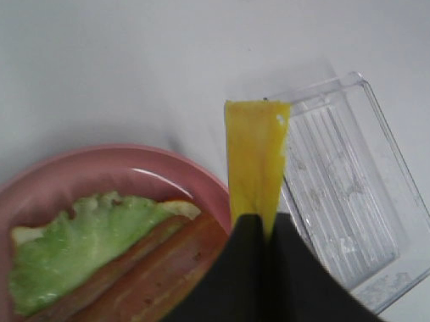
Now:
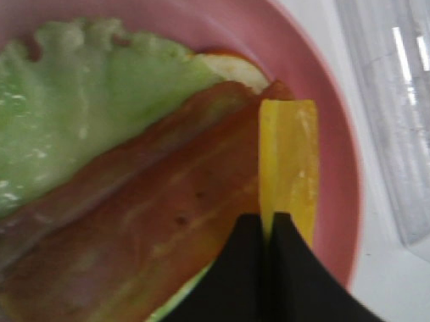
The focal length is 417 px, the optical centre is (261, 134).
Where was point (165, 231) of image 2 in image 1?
[140, 307]
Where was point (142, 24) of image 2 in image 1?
[126, 189]
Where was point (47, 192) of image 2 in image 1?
[75, 290]
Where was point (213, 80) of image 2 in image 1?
[167, 216]
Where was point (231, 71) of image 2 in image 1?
[179, 209]
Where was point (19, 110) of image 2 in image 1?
[61, 246]
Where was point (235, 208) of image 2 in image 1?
[180, 291]
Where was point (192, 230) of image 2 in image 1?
[155, 305]
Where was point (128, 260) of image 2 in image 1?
out of view
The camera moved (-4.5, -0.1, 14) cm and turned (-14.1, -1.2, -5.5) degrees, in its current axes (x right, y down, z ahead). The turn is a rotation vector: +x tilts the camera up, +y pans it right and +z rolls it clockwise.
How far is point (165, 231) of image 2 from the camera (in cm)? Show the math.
In image 1: (140, 307)
Lens distortion: small
With the camera's turn undone = (140, 307) rotated by (14.1, 1.2, 5.5) degrees = (147, 184)
Parallax in y = 184 - 231 = -47 px
Pixels from centre = 184 - 134 = 50 px
Depth = (focal length * move down - pixels from centre * move ahead) / parallax = (417 * (-0.1) - 50 * 14) / (-47) = (-41.7 - 700) / (-47) = -741.7 / (-47) = 15.8 cm
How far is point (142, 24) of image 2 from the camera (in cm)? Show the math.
In image 1: (126, 189)
Lens distortion: small
With the camera's turn undone = (126, 189) rotated by (14.1, 1.2, 5.5) degrees = (136, 73)
Parallax in y = 73 - 24 = 49 px
Pixels from centre = 73 - 134 = -61 px
Depth = (focal length * move down - pixels from centre * move ahead) / parallax = (417 * (-0.1) - (-61) * 14) / 49 = (-41.7 - (-854)) / 49 = 812.3 / 49 = 16.6 cm
